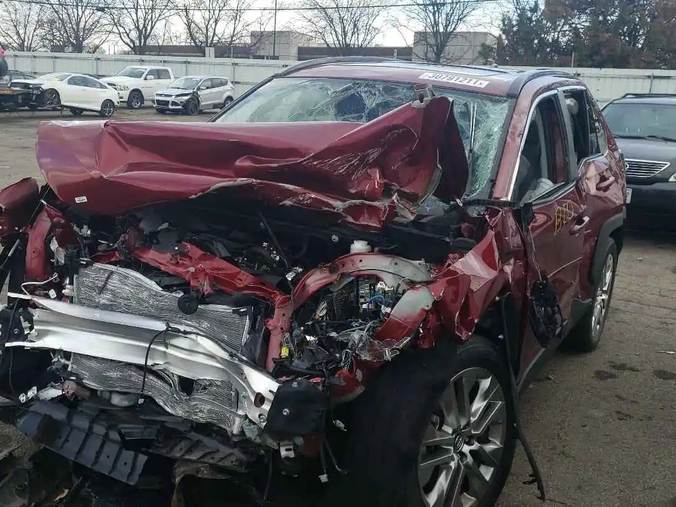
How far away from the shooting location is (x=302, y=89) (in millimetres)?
4783

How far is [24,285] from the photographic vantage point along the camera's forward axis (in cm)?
348

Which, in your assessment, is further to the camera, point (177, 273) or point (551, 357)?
point (551, 357)

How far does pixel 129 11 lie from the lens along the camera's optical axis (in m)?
68.7

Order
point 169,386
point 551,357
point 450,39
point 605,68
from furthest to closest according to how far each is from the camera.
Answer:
point 450,39 → point 605,68 → point 551,357 → point 169,386

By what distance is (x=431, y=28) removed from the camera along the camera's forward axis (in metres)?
56.5

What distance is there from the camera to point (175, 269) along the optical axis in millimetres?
3199

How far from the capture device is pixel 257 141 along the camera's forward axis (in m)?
3.42

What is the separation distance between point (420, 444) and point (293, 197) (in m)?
1.07

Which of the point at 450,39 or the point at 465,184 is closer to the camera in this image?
the point at 465,184

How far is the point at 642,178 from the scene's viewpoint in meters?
10.1

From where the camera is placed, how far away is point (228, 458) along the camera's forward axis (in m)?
2.93

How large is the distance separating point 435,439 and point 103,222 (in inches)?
68.5

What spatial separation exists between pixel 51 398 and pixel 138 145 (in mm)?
1140

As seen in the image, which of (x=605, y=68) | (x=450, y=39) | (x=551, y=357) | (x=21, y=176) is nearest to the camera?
(x=551, y=357)

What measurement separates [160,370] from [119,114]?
31035 millimetres

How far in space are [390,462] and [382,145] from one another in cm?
127

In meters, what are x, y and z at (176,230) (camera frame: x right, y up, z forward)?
(-0.69, 0.10, 3.41)

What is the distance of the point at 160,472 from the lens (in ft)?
10.3

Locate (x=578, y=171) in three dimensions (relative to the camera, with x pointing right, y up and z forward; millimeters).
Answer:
(1438, 490, 4969)

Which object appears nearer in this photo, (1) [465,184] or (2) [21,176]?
(1) [465,184]

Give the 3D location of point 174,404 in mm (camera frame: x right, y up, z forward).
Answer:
(-636, -590, 3088)

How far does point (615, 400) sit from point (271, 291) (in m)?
2.86
